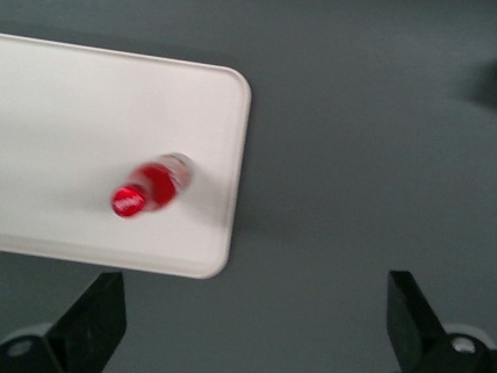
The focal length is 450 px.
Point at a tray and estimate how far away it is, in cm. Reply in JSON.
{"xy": [20, 102], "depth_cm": 55.4}
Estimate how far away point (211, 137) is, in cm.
56.5
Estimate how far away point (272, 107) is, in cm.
56.8
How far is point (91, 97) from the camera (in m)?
0.56
